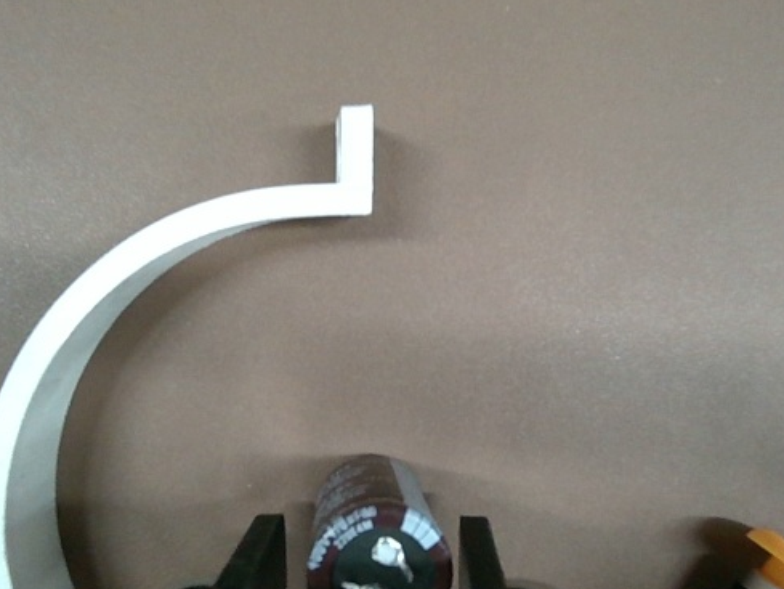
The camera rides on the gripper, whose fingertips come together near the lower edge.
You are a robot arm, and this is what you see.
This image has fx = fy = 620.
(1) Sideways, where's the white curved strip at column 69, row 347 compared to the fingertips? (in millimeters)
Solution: left: 67 mm
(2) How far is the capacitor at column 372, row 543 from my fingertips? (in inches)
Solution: approximately 1.9 in
